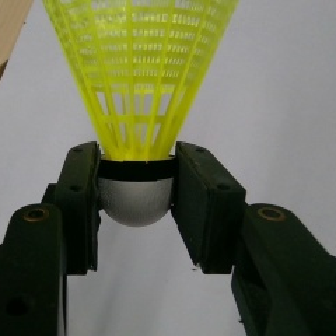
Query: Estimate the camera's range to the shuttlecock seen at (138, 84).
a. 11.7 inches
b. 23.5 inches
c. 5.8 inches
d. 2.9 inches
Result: d. 2.9 inches
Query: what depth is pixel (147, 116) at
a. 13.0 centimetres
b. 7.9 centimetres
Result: b. 7.9 centimetres
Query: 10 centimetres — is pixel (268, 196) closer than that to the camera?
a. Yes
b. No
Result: b. No
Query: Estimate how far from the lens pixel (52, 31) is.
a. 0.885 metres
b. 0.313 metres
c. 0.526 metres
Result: b. 0.313 metres
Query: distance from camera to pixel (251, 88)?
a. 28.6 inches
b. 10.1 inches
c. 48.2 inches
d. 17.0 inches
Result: b. 10.1 inches
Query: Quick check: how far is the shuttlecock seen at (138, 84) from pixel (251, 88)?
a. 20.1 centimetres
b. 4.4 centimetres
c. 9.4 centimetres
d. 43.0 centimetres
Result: a. 20.1 centimetres
